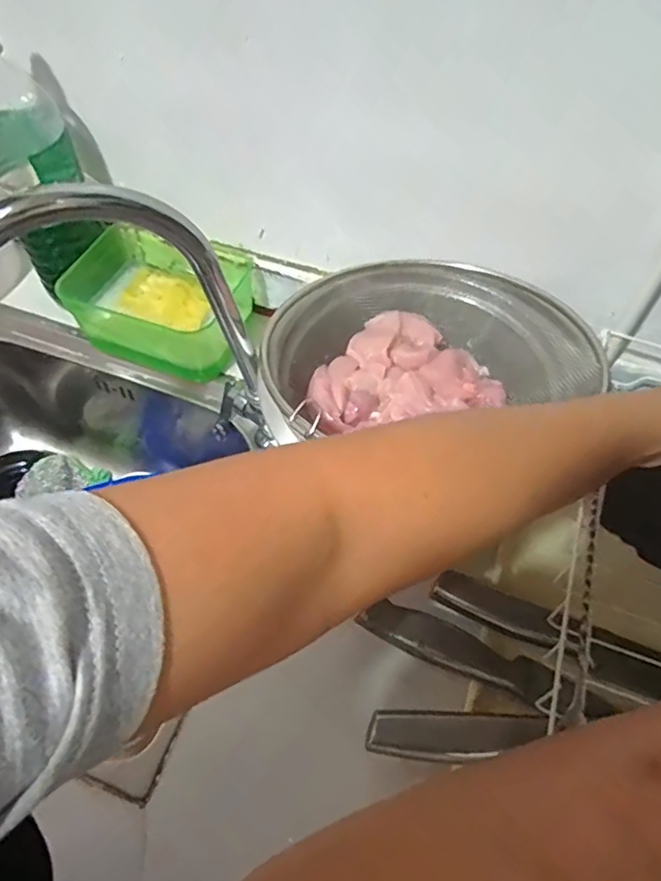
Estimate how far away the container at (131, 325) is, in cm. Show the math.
Opposite edges: (66, 271), (246, 322)
Real span: about 19.4 cm
Span in pixels = sqrt((246 - 66)^2 + (322 - 271)^2) = 187 px
Focal length: about 570 px
Depth = focal length * real span / span in pixels = 570 * 19.4 / 187 = 59.1 cm
